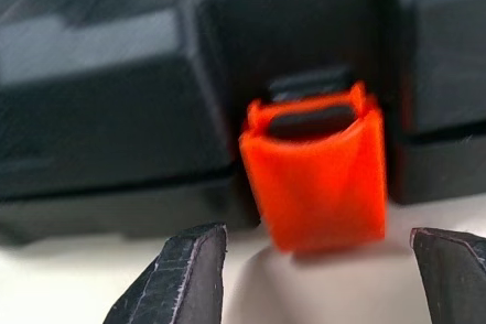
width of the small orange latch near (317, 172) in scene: 2.7 centimetres
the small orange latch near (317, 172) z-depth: 8.4 centimetres
